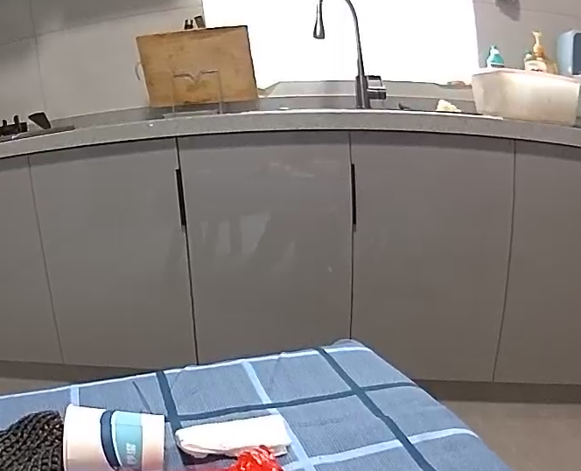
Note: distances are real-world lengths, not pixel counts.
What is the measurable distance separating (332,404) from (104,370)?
1.162 meters

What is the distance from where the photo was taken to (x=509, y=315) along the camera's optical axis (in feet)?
4.605

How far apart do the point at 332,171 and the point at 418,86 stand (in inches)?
27.46

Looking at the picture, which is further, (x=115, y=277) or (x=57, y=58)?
(x=57, y=58)

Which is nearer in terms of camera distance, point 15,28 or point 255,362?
point 255,362

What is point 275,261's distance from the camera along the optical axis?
1.415 meters

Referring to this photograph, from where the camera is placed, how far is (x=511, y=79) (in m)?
1.287

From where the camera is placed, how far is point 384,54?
1.834 m

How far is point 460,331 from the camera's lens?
142.7 cm

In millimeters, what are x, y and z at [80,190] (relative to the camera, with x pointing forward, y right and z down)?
(1398, -560, -135)

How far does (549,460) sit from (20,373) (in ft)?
5.344

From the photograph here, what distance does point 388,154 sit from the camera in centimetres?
132.8

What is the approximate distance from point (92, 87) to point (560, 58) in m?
1.683

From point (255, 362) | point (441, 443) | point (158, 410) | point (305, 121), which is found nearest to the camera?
point (441, 443)

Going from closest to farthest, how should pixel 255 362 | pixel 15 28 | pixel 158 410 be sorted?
pixel 158 410 → pixel 255 362 → pixel 15 28

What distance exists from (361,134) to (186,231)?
20.50 inches

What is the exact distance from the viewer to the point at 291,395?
0.597 metres

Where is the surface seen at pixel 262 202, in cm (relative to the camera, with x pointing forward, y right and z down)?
(138.0, -7.0, -8.4)

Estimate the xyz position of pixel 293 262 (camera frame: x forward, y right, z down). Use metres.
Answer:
(1.414, 0.008, 0.070)

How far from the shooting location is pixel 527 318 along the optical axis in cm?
140.2

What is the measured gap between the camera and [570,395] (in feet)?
4.748

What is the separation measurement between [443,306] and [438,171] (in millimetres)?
352

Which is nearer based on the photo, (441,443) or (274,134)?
(441,443)
